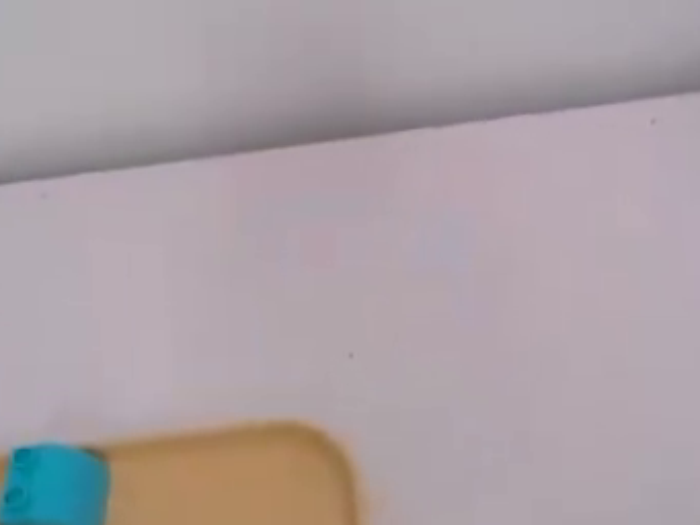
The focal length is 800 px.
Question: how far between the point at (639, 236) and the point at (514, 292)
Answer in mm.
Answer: 75 millimetres.

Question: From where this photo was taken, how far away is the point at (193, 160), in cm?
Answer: 48.9 centimetres.

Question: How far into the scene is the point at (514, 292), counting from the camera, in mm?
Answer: 396 millimetres.

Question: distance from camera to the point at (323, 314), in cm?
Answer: 40.0 centimetres.

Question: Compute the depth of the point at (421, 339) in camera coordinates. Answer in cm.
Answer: 38.4 centimetres.

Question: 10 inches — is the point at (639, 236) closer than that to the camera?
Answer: No.

